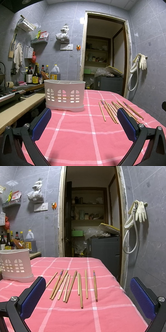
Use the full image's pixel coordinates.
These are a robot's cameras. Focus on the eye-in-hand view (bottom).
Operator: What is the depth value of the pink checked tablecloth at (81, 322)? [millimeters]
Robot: 166 millimeters
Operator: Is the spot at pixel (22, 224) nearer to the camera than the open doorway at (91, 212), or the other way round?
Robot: the spot at pixel (22, 224)
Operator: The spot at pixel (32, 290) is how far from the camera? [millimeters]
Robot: 80 millimeters
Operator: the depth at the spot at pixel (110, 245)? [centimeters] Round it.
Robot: 143 centimeters
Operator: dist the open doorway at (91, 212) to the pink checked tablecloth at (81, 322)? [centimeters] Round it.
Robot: 235 centimeters
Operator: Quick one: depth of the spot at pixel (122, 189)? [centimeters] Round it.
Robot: 98 centimeters
